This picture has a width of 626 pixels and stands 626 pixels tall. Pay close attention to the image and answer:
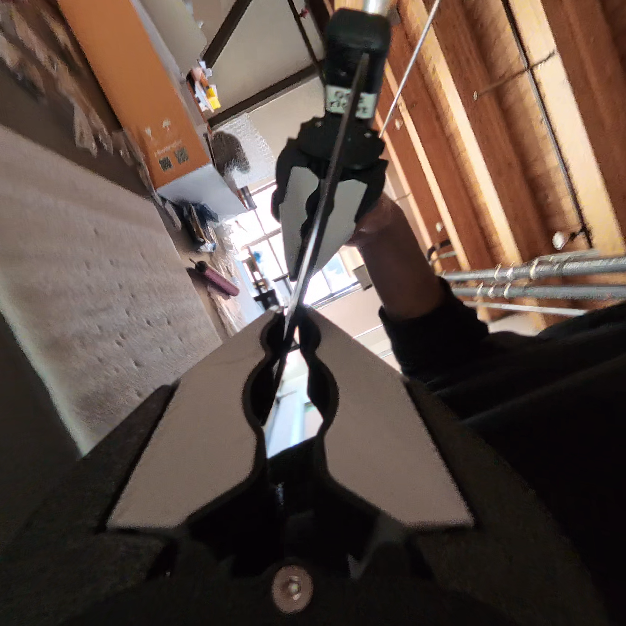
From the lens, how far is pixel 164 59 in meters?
0.72

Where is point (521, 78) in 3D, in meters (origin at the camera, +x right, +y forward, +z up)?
(1.673, 3.344, 1.861)

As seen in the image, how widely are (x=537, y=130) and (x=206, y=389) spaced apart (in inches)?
160.25

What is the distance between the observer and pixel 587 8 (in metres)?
2.49

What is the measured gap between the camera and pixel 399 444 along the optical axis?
0.08 metres

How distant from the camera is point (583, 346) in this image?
1.022 feet

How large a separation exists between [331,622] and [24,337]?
0.665 ft

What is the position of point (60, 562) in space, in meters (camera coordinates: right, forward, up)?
(-0.039, 0.053, -0.039)

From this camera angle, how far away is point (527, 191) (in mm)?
3753

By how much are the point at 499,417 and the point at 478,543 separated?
0.24 metres

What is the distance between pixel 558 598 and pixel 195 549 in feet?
0.18

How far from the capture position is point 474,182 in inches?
183.91

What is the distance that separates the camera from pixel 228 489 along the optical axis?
0.07m

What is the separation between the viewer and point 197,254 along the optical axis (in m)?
0.60

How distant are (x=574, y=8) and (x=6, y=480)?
11.207 ft

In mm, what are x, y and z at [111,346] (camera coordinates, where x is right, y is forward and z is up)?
(-137, 247, -25)

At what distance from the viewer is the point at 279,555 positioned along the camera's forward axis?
23.3 centimetres
